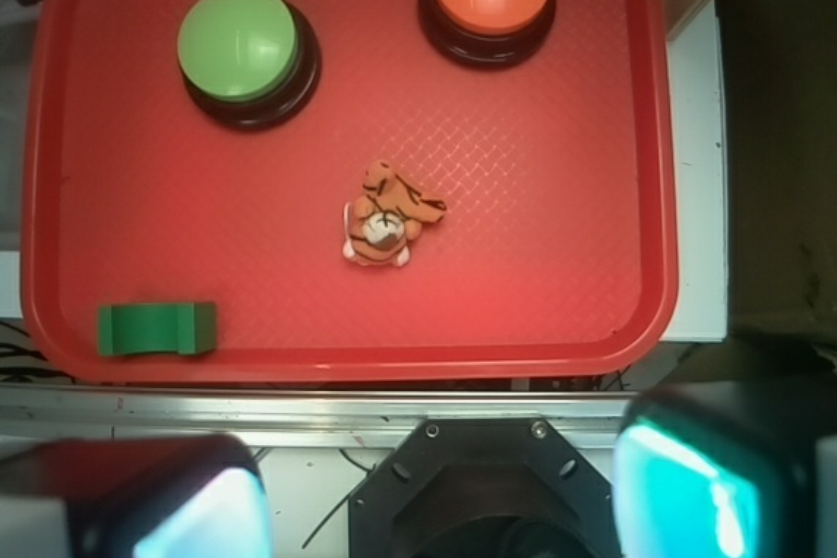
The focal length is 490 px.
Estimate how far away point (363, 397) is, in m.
0.286
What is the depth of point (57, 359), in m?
0.280
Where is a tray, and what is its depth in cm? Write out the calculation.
Pixel: (644, 155)
Edges: (27, 159), (672, 159)
Span in pixels = 672 - 27 = 645 px
True span ≈ 40.5 cm
Distance from the camera = focal length × true span / span in pixels = 490 × 40.5 / 645 = 30.8 cm
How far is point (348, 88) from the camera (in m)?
0.301
